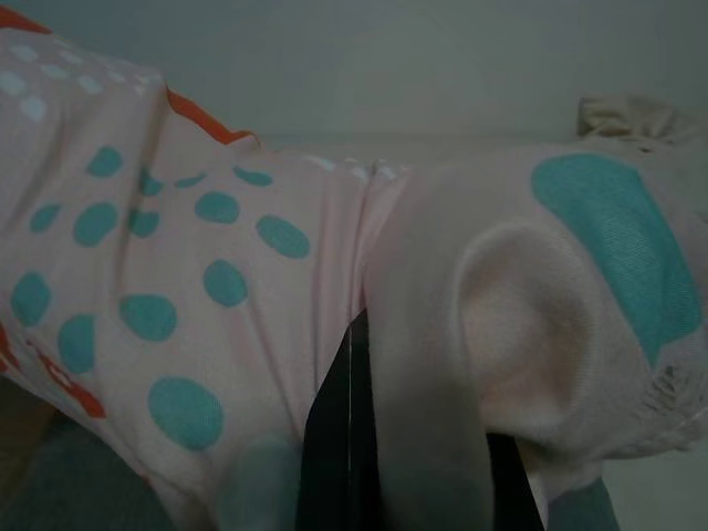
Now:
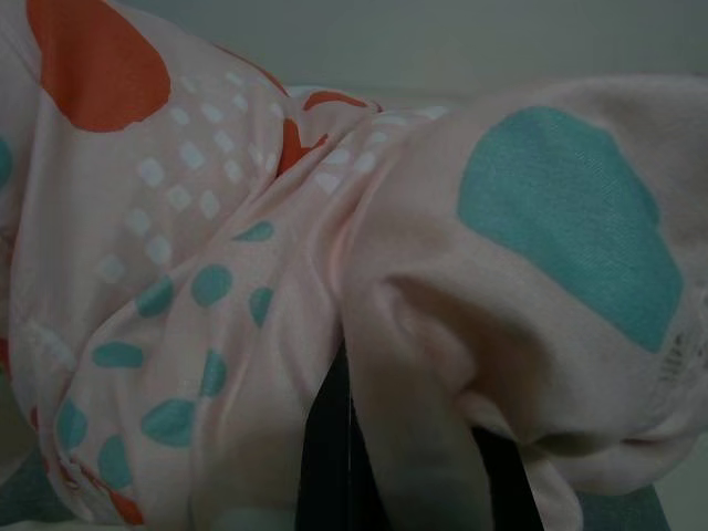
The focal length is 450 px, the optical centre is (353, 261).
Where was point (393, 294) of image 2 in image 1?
moved
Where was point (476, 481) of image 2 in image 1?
on the gripper
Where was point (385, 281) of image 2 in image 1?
moved
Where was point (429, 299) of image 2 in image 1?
moved
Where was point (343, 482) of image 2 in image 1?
on the gripper
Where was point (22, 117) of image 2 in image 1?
out of view
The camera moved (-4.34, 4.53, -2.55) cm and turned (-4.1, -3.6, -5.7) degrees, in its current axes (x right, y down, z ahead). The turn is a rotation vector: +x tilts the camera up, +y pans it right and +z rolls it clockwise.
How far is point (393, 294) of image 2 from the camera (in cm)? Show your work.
In image 1: it moved, so can't triangulate
Depth by eye ≈ 6.8 cm
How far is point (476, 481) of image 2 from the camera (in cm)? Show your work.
In image 1: it moves with the camera, so can't triangulate
Depth by eye ≈ 6.3 cm
